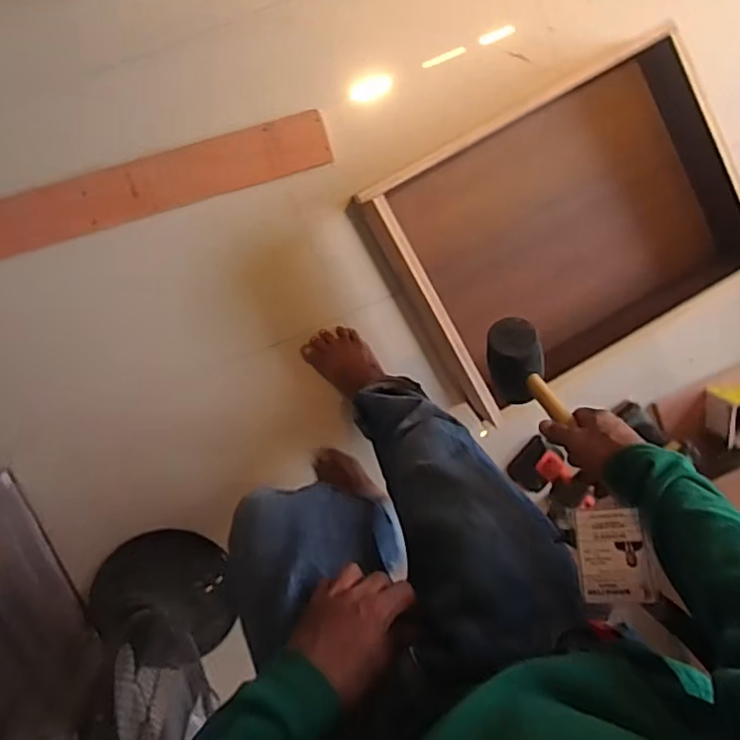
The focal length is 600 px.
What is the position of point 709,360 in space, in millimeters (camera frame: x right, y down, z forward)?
(713, -31, 1255)

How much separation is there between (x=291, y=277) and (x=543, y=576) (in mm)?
803

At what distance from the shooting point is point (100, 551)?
1.310 m

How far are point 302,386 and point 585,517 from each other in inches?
30.94

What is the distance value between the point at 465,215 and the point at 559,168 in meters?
0.205

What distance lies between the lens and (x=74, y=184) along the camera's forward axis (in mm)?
1038

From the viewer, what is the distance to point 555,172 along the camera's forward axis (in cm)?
113.1

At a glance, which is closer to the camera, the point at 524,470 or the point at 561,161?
the point at 561,161

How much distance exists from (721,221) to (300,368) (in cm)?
87.3

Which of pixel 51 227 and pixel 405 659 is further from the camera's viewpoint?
pixel 51 227

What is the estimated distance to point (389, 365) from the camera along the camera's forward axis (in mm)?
1239

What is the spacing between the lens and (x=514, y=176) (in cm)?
113.4

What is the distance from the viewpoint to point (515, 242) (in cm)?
118.7

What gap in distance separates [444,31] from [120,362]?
0.927m

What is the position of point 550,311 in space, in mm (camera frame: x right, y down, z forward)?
(371, -130, 1220)

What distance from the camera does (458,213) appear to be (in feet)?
3.834

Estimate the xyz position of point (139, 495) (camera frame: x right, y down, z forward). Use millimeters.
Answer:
(-474, 242, 1306)

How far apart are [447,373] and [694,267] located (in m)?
0.530

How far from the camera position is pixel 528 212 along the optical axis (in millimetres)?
1166

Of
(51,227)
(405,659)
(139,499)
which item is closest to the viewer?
(405,659)

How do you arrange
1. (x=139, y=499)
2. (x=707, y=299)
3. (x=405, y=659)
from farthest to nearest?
(x=139, y=499) → (x=707, y=299) → (x=405, y=659)

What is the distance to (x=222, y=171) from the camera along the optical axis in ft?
3.589
